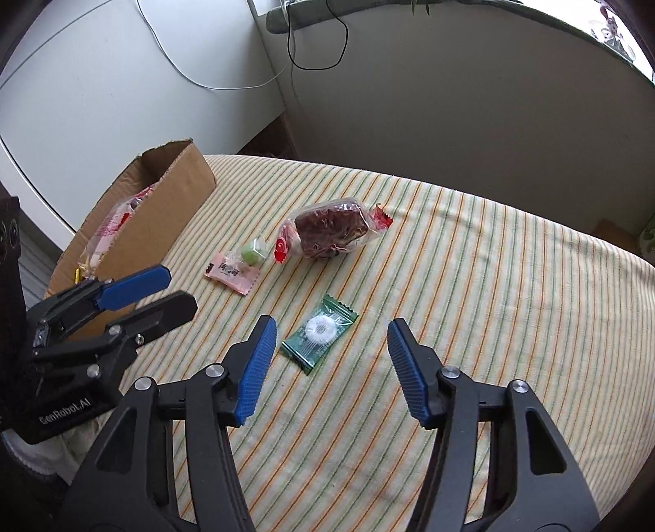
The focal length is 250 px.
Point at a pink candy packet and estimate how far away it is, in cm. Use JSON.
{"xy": [233, 272], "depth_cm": 18.4}
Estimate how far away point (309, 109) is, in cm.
60.6
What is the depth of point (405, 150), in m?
0.57
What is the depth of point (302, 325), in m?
0.15
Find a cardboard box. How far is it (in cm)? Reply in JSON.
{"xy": [146, 237], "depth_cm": 18.9}
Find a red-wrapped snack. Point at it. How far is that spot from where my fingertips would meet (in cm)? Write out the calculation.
Where the fingertips would meet: at (331, 327), depth ≈ 12.9 cm
Red-wrapped snack: at (333, 228), depth ≈ 15.4 cm
Forward = object depth − fingertip depth = 15.4 − 12.9 = 2.5 cm
Right of the fingertips ≈ 0.1 cm
Down from the fingertips ≈ -5.5 cm
Straight-line distance = √(forward² + right² + down²) = √(2.5² + 0.1² + (-5.5)²) = 6.0 cm
